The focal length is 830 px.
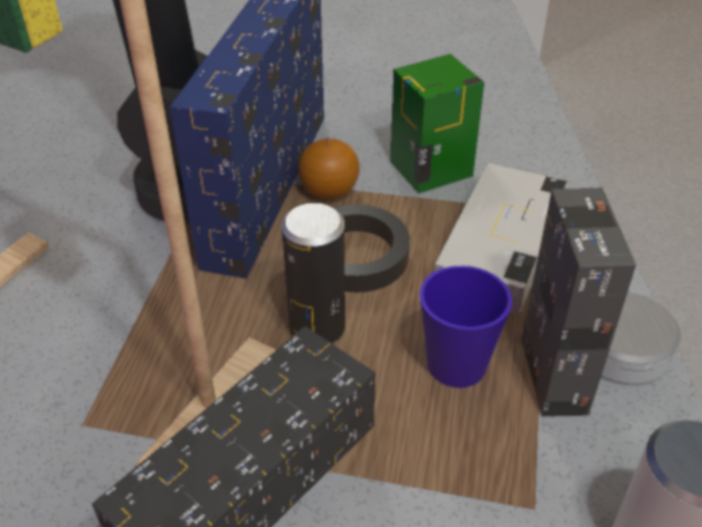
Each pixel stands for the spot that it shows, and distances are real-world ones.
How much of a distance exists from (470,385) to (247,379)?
0.205 m

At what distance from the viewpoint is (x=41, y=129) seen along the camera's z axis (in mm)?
1038

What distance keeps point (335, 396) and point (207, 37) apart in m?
0.745

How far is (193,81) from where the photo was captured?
73.9cm

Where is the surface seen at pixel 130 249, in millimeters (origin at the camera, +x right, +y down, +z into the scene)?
(-235, -15, 870)

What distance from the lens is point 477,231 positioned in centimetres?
83.1

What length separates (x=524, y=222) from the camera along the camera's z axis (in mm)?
842

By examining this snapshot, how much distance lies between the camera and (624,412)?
0.719 m

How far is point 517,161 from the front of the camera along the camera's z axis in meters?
0.978

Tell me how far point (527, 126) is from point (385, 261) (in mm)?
322

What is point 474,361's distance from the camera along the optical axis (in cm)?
70.6

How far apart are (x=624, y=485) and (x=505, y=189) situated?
33.1 centimetres

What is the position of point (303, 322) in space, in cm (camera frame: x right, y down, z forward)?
(-4.3, 5.3, 74.5)

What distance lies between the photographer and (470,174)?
37.50 inches

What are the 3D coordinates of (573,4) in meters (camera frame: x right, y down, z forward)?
(0.697, -0.816, 2.682)

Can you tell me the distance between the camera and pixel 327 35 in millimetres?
1205
